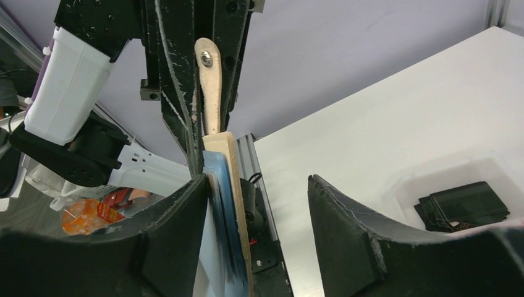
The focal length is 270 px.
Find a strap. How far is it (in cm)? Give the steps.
Pixel: (209, 86)
Edge pixels: (201, 86), (221, 84)
Span in pixels = √((221 − 201)² + (86 − 84)²) = 20 px
Real span ≈ 1.3 cm
Distance = focal length × real span ÷ span in pixels = 270 × 1.3 ÷ 20 = 17.6 cm
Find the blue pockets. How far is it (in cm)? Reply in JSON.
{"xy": [219, 198], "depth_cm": 13.8}
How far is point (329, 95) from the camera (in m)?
0.78
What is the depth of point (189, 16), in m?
0.16
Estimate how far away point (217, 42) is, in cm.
16.4
